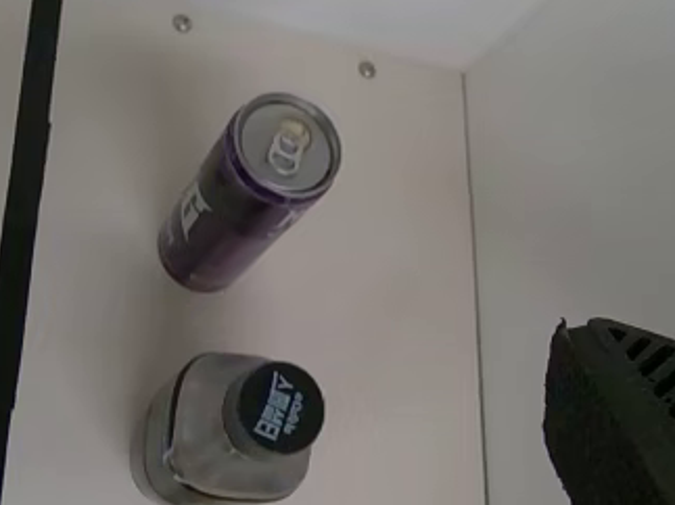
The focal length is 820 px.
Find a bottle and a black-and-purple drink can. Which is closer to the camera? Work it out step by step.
Bottle: at (228, 430), depth ≈ 33.5 cm
Black-and-purple drink can: at (274, 159), depth ≈ 38.5 cm
Comparison: 33.5 < 38.5
Closer to the camera: bottle
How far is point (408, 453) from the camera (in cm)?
53.5
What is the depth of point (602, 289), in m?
0.478
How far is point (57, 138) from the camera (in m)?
0.502
